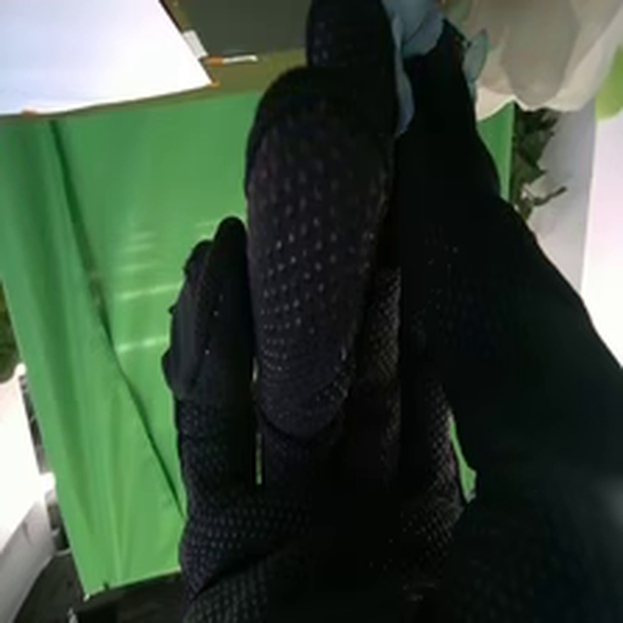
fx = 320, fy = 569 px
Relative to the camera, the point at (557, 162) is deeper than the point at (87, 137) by 138 centimetres.
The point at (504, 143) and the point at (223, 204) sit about 112 centimetres from each other.
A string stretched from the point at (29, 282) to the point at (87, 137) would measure 36 centimetres.
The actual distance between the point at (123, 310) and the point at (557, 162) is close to 303 centimetres.
